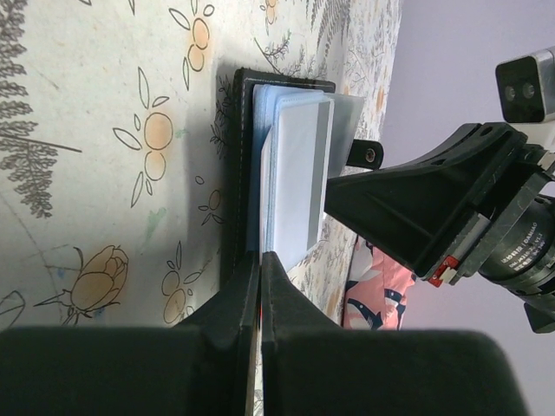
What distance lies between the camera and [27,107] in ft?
0.229

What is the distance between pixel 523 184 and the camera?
20.6 cm

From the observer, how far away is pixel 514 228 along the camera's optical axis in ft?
0.717

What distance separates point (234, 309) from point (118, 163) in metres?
0.047

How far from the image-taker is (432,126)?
66.6 centimetres

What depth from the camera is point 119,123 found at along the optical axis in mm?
93

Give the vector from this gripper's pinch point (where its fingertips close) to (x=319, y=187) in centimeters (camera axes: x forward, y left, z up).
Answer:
(6.2, -3.0, 3.2)

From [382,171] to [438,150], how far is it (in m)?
0.046

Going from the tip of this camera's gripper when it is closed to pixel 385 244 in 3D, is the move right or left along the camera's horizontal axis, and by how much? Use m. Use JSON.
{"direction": "right", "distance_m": 0.073}

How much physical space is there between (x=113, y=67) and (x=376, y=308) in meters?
0.476

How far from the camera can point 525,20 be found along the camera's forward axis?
625 millimetres

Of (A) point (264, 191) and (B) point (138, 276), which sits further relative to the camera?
(A) point (264, 191)

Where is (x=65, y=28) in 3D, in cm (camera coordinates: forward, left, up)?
(7.5, 4.3, 3.7)

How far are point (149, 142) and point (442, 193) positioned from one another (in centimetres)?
18.4

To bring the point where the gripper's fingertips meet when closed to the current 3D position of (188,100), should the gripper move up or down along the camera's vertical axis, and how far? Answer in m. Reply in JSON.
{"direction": "up", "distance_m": 0.054}

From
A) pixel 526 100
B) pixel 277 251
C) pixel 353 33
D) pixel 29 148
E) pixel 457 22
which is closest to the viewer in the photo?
pixel 29 148

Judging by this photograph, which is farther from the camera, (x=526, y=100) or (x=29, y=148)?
(x=526, y=100)

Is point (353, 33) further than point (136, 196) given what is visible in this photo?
Yes

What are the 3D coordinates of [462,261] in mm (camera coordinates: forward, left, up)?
(215, -106, -31)

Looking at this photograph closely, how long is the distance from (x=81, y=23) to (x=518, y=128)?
256 mm

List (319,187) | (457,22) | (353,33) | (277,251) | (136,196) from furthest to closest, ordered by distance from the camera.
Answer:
1. (457,22)
2. (353,33)
3. (319,187)
4. (277,251)
5. (136,196)

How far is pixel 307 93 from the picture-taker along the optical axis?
0.176 m

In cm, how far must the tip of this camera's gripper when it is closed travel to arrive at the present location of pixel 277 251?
2.9

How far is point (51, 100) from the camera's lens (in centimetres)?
7.4

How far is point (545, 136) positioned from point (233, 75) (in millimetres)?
191

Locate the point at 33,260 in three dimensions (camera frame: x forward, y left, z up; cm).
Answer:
(7.6, 5.1, -1.1)

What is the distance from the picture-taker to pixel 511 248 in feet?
0.727
